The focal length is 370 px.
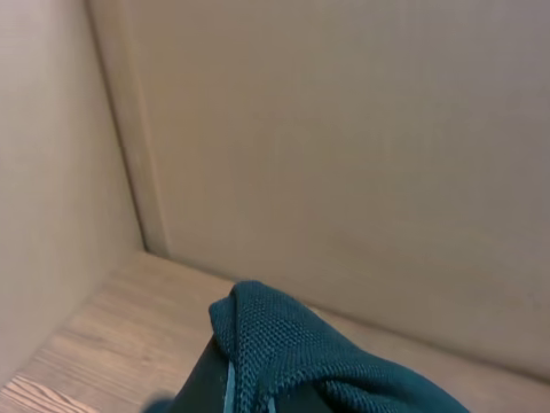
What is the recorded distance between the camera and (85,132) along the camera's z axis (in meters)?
0.67

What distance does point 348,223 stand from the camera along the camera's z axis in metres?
0.67

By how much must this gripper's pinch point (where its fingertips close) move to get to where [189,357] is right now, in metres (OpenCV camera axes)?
(-0.161, 0.263, 0.626)

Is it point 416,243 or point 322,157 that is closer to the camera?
point 322,157

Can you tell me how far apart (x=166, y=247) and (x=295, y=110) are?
20.14 inches

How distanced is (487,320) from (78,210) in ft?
2.64

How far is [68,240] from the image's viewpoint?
0.70 meters

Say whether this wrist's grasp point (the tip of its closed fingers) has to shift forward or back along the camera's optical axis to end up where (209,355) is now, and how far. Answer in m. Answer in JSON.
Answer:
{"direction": "back", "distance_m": 0.022}

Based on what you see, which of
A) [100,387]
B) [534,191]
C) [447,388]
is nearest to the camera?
[534,191]

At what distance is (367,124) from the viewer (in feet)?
1.78

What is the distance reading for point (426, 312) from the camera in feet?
2.45

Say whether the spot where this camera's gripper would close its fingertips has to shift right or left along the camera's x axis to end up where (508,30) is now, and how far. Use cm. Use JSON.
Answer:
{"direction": "right", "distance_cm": 26.3}

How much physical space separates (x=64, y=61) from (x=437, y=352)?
0.90 meters

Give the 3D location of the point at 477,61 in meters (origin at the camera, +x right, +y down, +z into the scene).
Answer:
(0.236, -0.170, 0.450)

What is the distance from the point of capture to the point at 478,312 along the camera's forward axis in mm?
704

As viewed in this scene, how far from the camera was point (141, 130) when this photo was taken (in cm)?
69.8

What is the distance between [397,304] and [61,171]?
68.7 cm

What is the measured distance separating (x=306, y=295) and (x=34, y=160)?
1.949ft

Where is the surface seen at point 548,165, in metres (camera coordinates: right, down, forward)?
(0.352, -0.053, 0.501)

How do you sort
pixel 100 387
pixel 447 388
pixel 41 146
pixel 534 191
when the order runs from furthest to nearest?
pixel 447 388, pixel 100 387, pixel 41 146, pixel 534 191

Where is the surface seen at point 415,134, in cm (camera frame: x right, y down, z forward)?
(19.4, -9.9, 53.0)

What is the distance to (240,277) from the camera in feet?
2.88

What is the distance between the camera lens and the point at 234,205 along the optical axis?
738mm

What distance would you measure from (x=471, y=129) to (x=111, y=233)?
2.385ft

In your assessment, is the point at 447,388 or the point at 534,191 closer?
the point at 534,191

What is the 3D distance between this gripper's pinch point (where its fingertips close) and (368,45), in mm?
468

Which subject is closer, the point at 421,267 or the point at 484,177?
the point at 484,177
